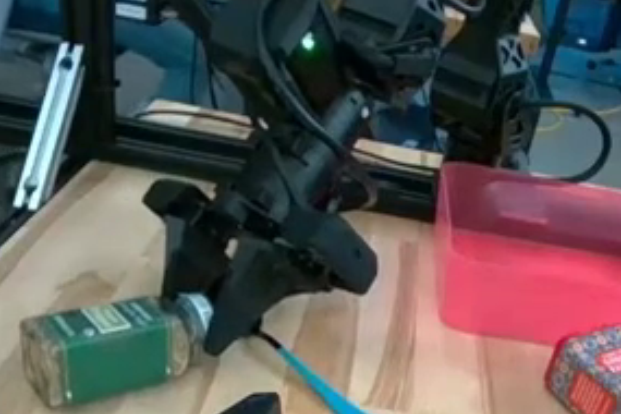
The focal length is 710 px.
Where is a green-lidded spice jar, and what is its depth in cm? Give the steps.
Position in the image: (110, 349)
Opposite edges: (24, 366), (204, 334)
Span in the image = √((204 − 24)² + (366 − 334)²) = 183 px
Actual span ≈ 10.1 cm
Distance from the camera = focal length × actual span ÷ span in the image = 710 × 10.1 ÷ 183 = 39.2 cm
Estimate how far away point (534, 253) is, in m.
0.679
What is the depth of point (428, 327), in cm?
54.8
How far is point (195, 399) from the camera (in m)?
0.434
